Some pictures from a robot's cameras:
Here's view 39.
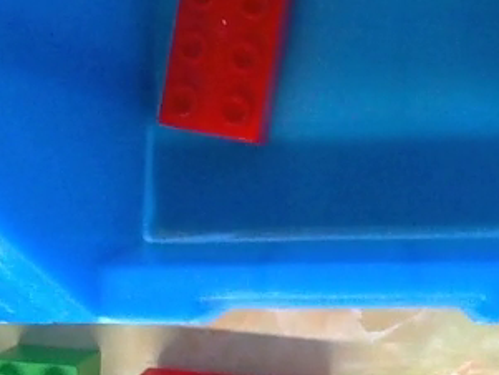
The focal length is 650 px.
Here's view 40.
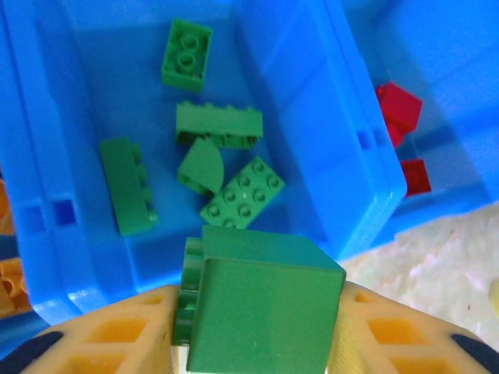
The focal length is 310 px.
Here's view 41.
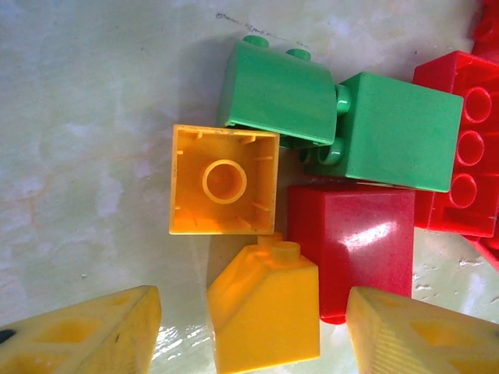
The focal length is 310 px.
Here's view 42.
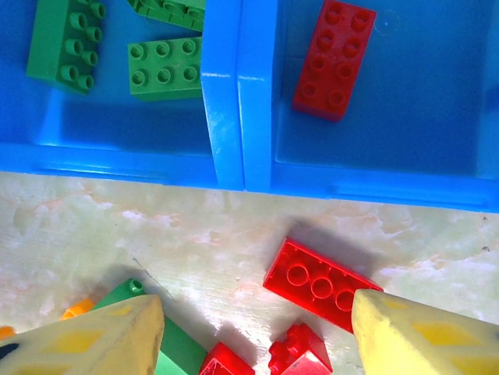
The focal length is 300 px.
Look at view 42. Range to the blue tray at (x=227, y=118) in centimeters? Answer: The distance from the camera to the blue tray at (x=227, y=118) is 10.5 centimetres.
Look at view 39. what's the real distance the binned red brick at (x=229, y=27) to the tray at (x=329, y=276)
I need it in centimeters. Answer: The vector from the binned red brick at (x=229, y=27) to the tray at (x=329, y=276) has a length of 8.4 centimetres.
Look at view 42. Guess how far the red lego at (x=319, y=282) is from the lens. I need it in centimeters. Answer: As far as I can tell, the red lego at (x=319, y=282) is 18.2 centimetres from the camera.
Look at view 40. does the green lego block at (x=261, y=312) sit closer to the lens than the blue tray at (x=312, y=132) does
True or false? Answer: True
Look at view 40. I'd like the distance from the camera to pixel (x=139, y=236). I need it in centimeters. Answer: Pixel (x=139, y=236) is at a depth of 22.1 centimetres.
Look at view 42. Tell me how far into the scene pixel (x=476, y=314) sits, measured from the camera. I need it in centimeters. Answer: Pixel (x=476, y=314) lies at roughly 19.2 centimetres from the camera.
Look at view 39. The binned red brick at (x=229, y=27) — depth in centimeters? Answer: Along the camera's viewing axis, the binned red brick at (x=229, y=27) is 20.0 centimetres out.
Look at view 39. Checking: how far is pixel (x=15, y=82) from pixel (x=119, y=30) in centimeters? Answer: As the crow flies, pixel (x=15, y=82) to pixel (x=119, y=30) is 6.3 centimetres.
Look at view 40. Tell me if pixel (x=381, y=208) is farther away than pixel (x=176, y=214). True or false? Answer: False
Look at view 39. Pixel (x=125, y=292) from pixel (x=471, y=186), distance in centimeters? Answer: Pixel (x=125, y=292) and pixel (x=471, y=186) are 11.4 centimetres apart.
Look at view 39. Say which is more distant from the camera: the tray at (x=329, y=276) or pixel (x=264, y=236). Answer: Between the tray at (x=329, y=276) and pixel (x=264, y=236), the one lying at greater depth is pixel (x=264, y=236).
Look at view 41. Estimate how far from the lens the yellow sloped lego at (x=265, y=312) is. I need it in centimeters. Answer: The yellow sloped lego at (x=265, y=312) is at a depth of 7.9 centimetres.
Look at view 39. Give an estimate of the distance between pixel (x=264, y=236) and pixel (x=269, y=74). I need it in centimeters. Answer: The direct distance between pixel (x=264, y=236) and pixel (x=269, y=74) works out to 5.4 centimetres.
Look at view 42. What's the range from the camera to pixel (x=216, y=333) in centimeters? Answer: Along the camera's viewing axis, pixel (x=216, y=333) is 20.6 centimetres out.
